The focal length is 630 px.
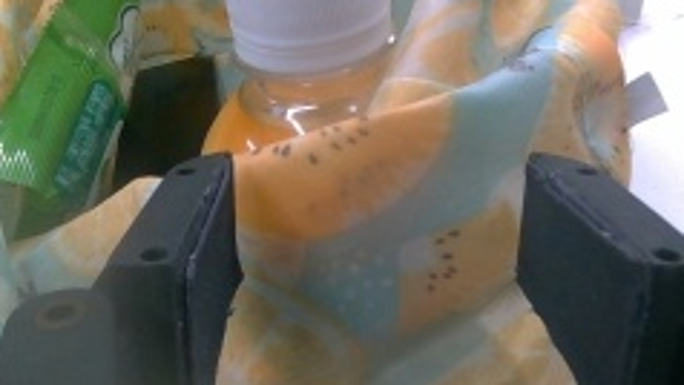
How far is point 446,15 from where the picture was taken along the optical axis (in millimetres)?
135

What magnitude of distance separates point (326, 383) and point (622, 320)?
0.075 meters

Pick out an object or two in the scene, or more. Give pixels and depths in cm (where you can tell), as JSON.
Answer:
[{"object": "cloth bag", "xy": [363, 248], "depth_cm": 12.2}, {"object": "bottle", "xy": [311, 33], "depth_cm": 11.9}, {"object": "green packet", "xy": [70, 81]}]

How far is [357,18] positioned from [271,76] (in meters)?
0.021

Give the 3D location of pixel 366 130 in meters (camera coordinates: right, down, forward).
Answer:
(0.004, -0.010, 0.100)

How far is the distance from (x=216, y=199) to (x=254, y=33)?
4.0cm

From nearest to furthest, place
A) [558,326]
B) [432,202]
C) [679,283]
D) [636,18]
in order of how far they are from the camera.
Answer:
1. [679,283]
2. [558,326]
3. [432,202]
4. [636,18]

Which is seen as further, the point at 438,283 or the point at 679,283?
the point at 438,283

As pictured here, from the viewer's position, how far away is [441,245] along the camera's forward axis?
11.3cm

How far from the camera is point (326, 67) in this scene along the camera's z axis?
12.4cm

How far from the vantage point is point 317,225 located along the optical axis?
10.0cm

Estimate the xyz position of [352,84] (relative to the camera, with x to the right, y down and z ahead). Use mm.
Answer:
(2, -22, 129)

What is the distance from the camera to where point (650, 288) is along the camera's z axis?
68 millimetres

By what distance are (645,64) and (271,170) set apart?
1.145 feet

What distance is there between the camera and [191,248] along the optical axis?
0.073 meters

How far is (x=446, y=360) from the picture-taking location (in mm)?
133

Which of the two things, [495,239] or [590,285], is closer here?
[590,285]

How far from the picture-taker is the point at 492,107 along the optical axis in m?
0.104
